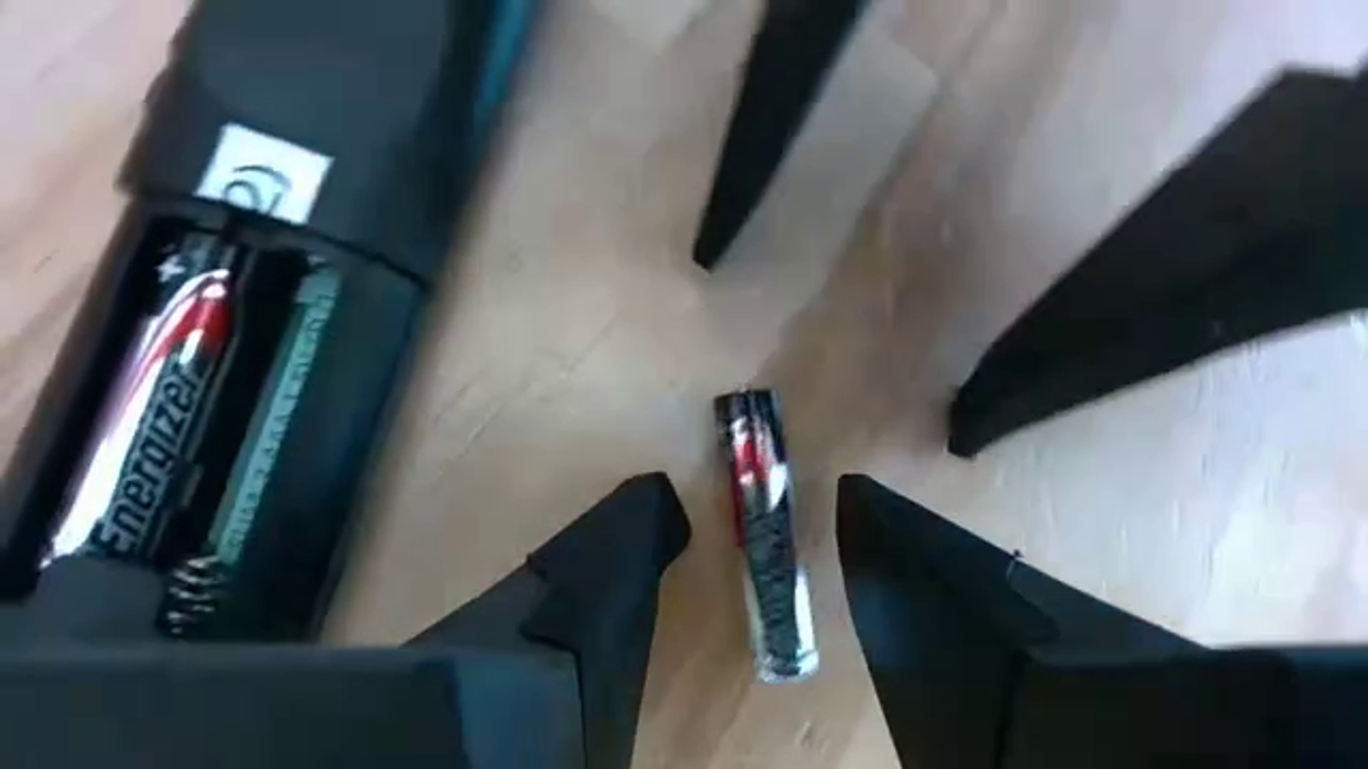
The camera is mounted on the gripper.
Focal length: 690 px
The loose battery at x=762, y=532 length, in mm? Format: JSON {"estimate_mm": 44}
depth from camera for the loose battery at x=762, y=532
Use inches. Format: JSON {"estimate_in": 4.1}
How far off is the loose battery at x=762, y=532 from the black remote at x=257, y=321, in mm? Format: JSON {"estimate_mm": 72}
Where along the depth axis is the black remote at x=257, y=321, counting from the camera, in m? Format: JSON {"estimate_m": 0.080}
